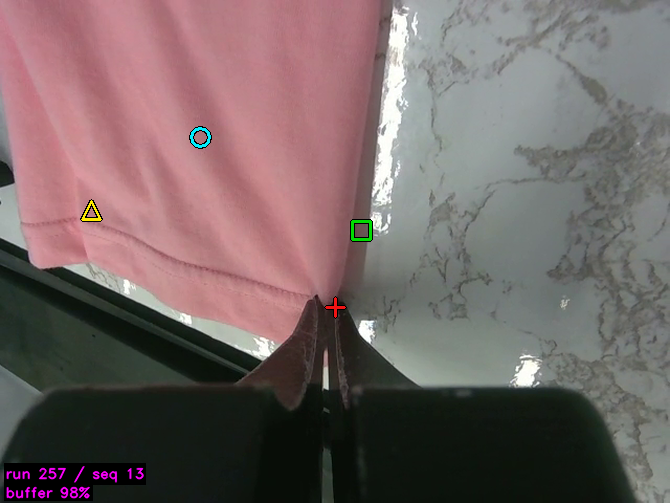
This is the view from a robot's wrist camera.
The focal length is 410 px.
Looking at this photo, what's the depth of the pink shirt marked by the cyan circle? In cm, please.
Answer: It's about 13.9 cm away.
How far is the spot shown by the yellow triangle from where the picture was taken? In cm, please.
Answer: Maybe 18.7 cm.
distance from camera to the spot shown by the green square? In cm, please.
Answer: The depth is 13.3 cm.
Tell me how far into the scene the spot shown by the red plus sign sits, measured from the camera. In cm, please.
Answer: Depth: 13.5 cm.
